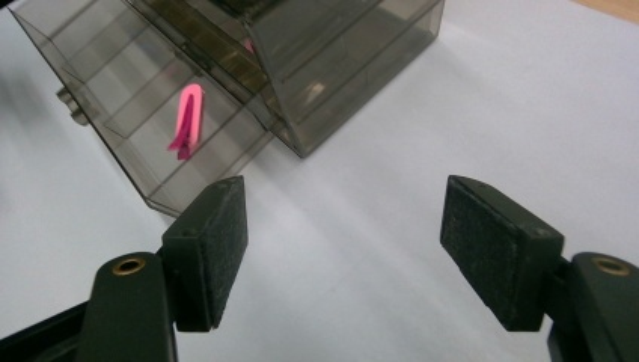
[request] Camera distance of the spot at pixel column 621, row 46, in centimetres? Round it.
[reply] 20 centimetres
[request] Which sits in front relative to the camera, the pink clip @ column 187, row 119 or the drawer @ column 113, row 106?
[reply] the pink clip
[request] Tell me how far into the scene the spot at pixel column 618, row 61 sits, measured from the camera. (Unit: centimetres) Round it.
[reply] 20 centimetres
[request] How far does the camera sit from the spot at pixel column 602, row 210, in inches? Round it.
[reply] 7 inches
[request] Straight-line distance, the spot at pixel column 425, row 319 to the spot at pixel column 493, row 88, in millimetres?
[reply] 149 millimetres
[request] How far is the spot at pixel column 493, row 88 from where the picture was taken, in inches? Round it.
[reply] 8 inches
